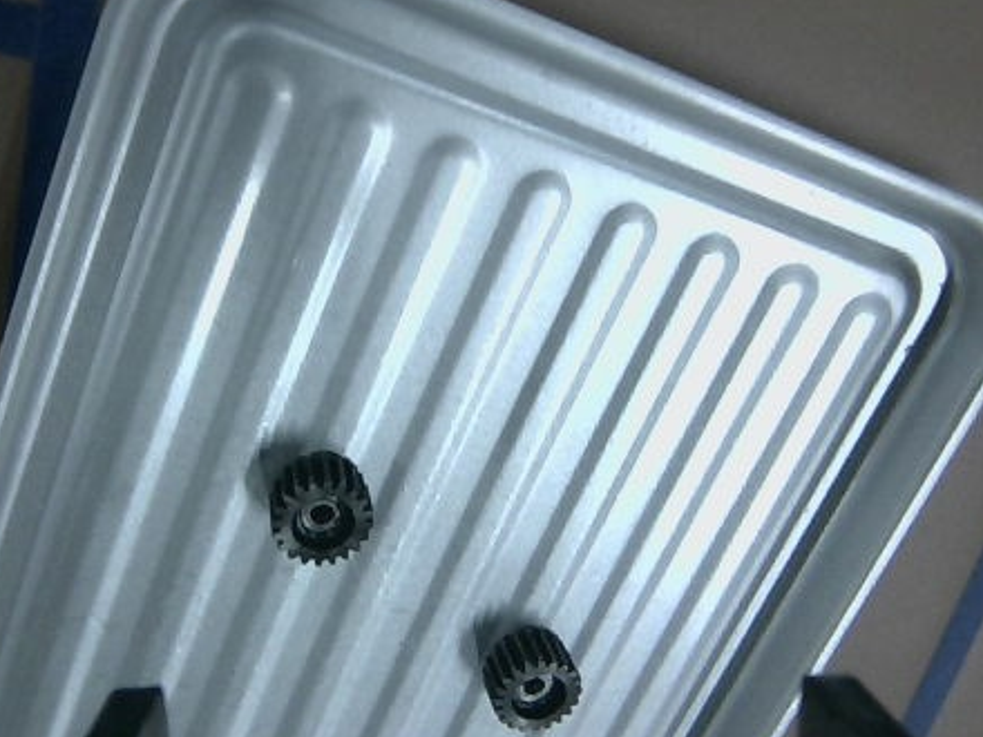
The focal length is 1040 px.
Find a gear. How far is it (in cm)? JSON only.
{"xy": [532, 677], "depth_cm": 23.9}
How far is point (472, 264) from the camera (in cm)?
21.2
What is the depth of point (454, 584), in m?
0.24
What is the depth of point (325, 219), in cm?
20.4
